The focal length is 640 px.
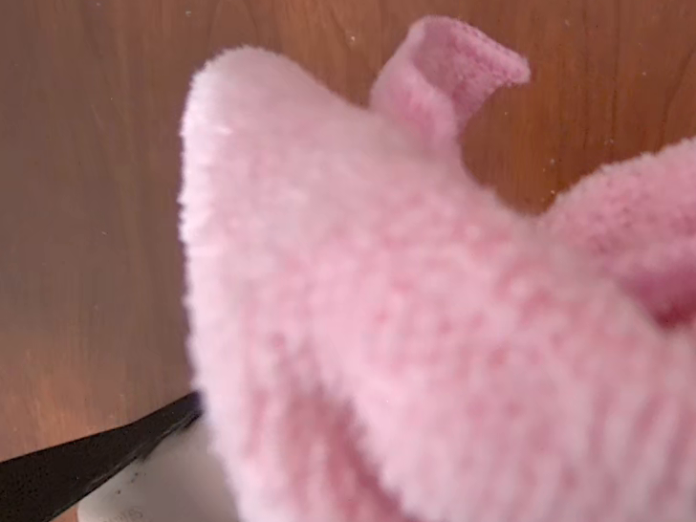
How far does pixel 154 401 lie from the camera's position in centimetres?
28.5

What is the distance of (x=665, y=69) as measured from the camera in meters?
0.151

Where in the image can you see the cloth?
(568, 376)

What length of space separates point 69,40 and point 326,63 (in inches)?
3.98

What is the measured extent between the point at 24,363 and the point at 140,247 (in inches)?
3.44

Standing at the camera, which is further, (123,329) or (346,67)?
(123,329)

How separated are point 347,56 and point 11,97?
0.460 ft

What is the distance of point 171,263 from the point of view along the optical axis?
0.260 m

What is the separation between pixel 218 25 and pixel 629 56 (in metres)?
0.132

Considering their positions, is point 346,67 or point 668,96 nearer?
point 668,96

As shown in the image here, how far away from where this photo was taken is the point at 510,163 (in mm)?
181

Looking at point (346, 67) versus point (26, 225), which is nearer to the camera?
point (346, 67)

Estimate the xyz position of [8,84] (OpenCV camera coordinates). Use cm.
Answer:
(-11.9, -6.2, 27.4)

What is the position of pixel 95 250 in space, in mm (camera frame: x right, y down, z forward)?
(-89, -6, 276)

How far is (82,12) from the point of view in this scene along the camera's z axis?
0.806 ft

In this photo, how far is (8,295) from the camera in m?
0.309

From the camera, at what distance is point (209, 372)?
72 millimetres

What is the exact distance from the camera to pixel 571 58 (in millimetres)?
164
